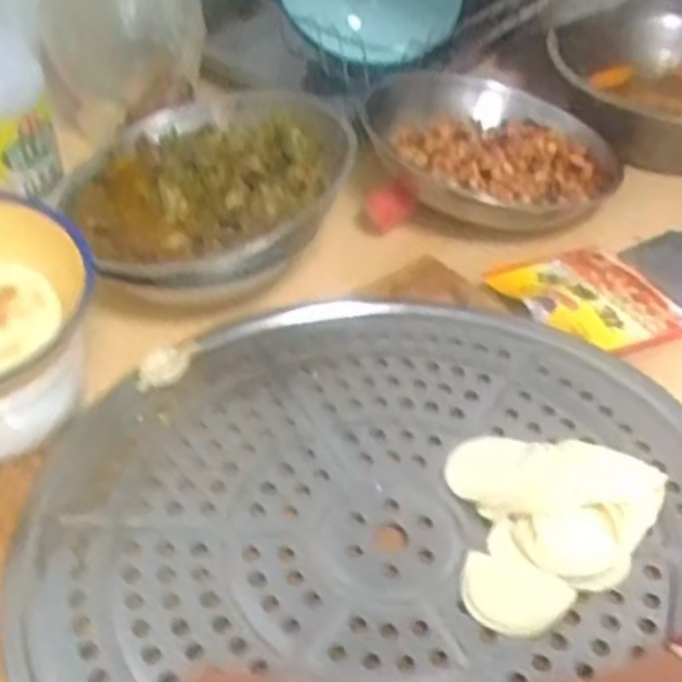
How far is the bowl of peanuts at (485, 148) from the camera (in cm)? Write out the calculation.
Edge pixels: (364, 102), (614, 191)
Physical size: about 22.1 cm
Apparent size = sqrt((614 - 364)^2 + (191 - 102)^2) = 265 px
Focal length: about 920 px
Distance from the camera = focal length * physical size / apparent size = 920 * 22.1 / 265 = 76.7 cm
